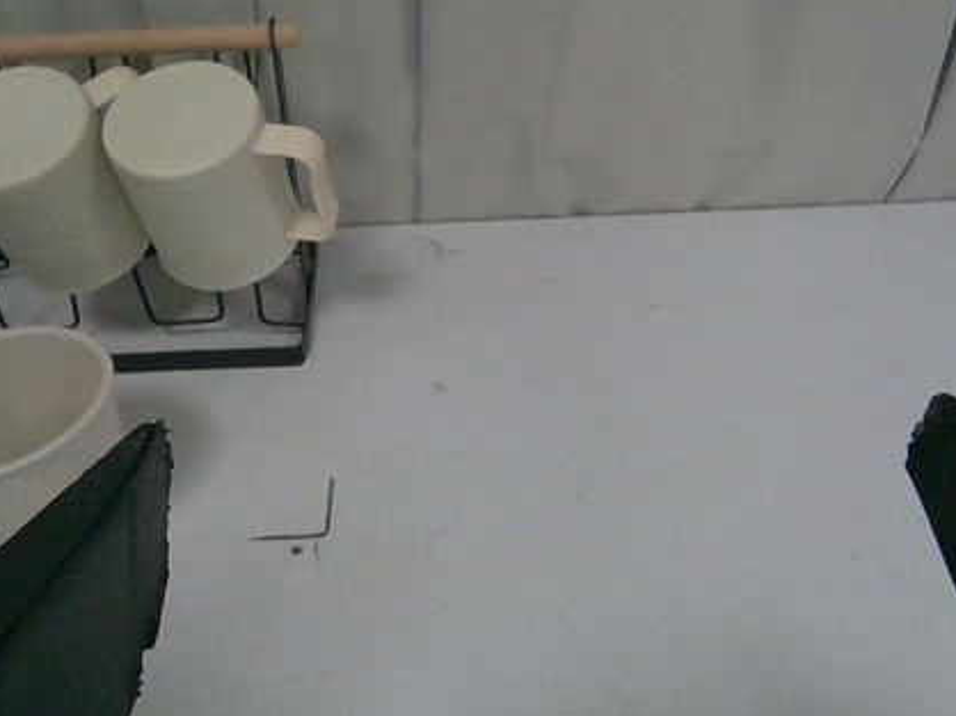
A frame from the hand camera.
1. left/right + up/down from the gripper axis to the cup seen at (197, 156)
left by 0.116 metres and down by 0.111 metres
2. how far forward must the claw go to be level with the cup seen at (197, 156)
0.298 metres
